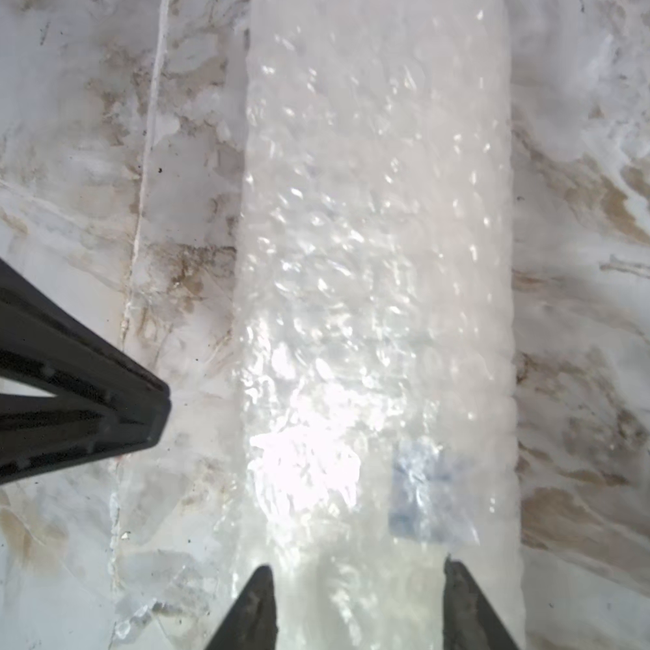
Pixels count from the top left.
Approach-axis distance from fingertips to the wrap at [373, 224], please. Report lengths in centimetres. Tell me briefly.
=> That'd be 6.8 cm.
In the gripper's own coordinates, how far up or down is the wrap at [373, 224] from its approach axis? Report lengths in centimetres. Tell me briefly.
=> Should be 5.9 cm up.
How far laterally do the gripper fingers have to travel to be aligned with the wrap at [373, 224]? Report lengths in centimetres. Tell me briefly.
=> 0.3 cm to the right, approximately.
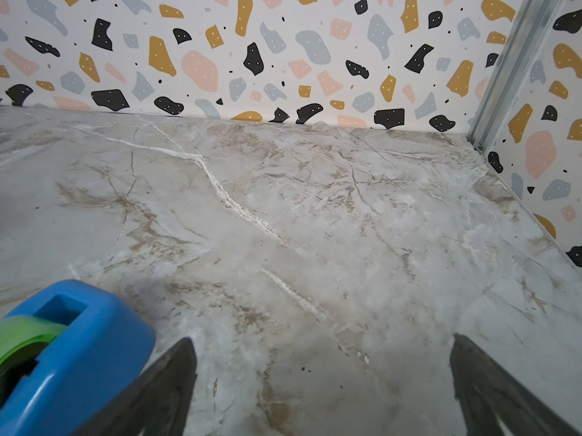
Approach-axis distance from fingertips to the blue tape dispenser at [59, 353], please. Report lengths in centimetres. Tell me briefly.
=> That'd be 1.5 cm.
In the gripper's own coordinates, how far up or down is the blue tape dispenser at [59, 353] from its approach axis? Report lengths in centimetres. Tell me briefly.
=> Should be 2.5 cm down.
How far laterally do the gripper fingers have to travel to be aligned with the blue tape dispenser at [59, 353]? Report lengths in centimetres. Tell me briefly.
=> 12.4 cm to the left, approximately.
